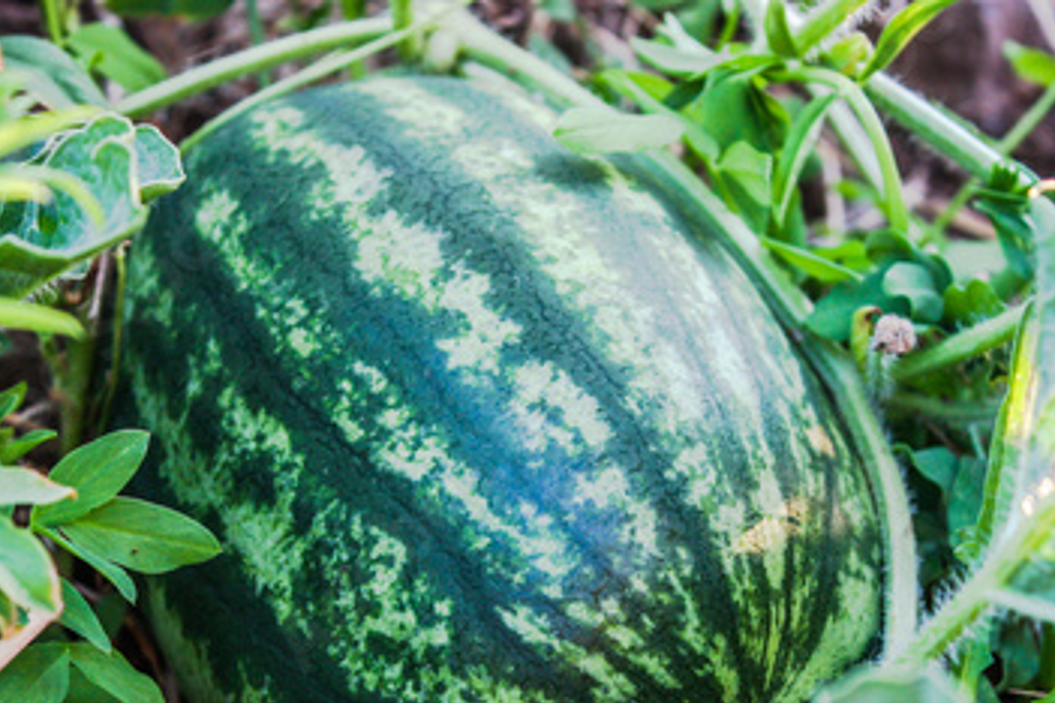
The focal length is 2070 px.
**Question:** Depth ordering question: the plant stem @ 668,166 in front of the watermelon relative to the camera?
**Answer:** No.

**Question:** What distance is the green leaf @ 67,214 from the camera at? Measure in inches.
**Answer:** 23.3

**Question:** Ranking the point at 1050,569 and the point at 290,190 by distance from the camera, which comes out farther?
**Answer:** point at 290,190

**Question:** Depth to the point at 846,398, please. Measure in inches.
**Answer:** 26.9

**Question:** Compute the norm of the vector from the green leaf @ 67,214 to the watermelon @ 488,497. Measure in inches.
**Answer:** 5.8

**Question:** Any idea how far the point at 1050,569 is from the point at 290,190? Measure in inches.
**Answer:** 10.8

**Question:** What distance is the point at 356,539 from the camera at? Measure in inches.
**Answer:** 24.4

